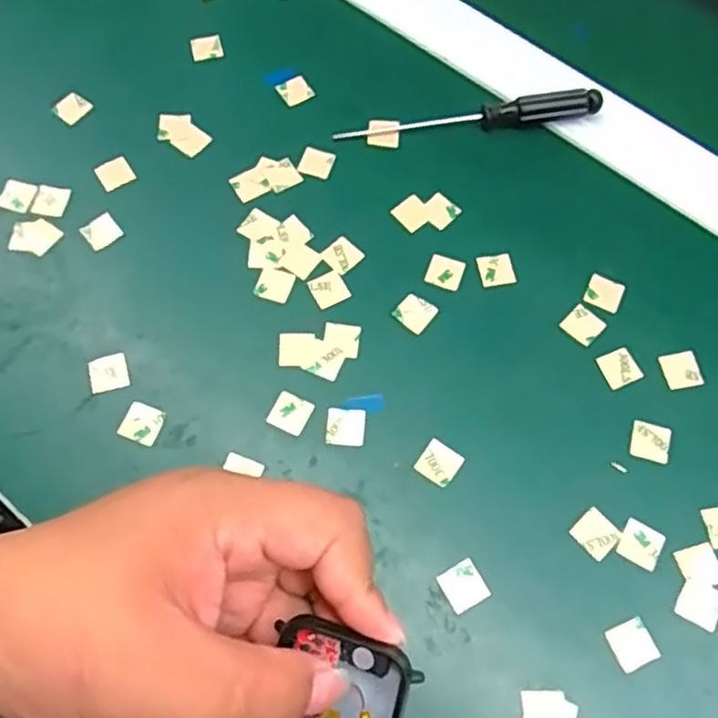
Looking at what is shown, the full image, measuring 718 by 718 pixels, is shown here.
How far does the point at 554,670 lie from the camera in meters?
0.252

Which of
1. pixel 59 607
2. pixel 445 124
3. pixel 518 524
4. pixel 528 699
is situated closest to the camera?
pixel 59 607

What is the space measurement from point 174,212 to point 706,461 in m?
0.260

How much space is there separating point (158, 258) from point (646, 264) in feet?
0.742

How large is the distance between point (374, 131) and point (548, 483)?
190 mm

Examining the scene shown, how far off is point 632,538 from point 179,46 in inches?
12.78

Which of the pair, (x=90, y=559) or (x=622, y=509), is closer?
(x=90, y=559)

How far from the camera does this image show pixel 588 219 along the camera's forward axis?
328 mm

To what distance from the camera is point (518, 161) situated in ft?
1.125

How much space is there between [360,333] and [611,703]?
0.173 metres

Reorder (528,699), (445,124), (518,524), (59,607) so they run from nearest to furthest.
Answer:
(59,607)
(528,699)
(518,524)
(445,124)

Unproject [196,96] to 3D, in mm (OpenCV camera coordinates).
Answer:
(-84, -136, 355)

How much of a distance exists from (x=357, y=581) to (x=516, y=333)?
5.71 inches

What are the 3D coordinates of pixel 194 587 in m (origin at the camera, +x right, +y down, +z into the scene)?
(-0.047, 0.065, 0.196)

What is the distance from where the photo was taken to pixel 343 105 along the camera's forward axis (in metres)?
0.350

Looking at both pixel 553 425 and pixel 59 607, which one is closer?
pixel 59 607

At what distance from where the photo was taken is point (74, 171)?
0.333 metres

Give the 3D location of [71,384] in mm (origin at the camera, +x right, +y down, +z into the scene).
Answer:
(-121, 11, 291)

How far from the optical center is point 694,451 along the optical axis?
0.938 ft

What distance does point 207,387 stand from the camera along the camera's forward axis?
29.3cm

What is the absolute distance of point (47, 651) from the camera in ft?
0.592

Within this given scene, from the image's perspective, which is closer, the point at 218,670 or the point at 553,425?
the point at 218,670

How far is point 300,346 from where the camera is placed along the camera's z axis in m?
0.299
